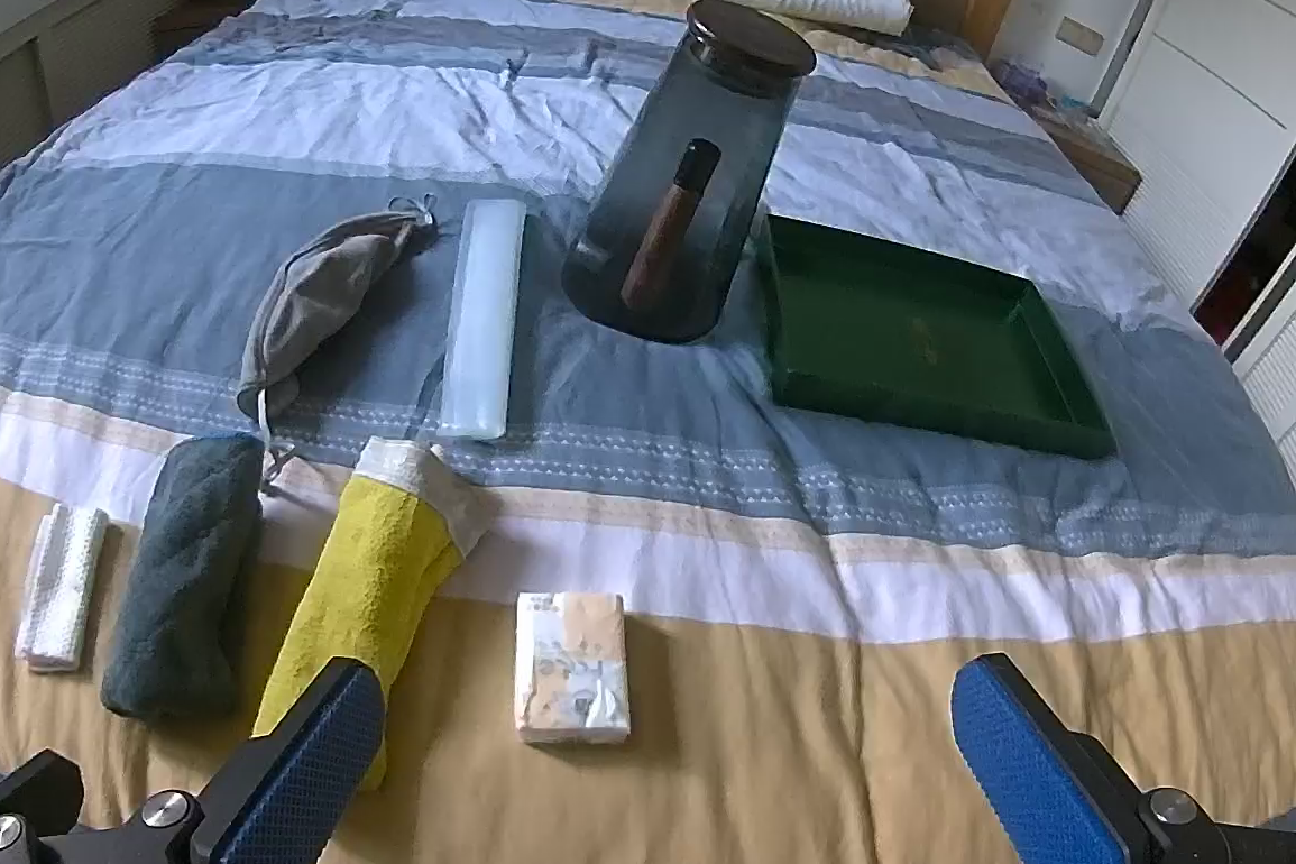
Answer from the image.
Q: Moving a pointer leftward across the image, is the tissue pack @ column 572, row 665 reached after the grey fabric pouch @ column 315, row 306?
A: No
Q: If a crop mistakenly cut the part of the folded white cloth @ column 61, row 586 out of the photo, which half was kept, left or right?
A: Right
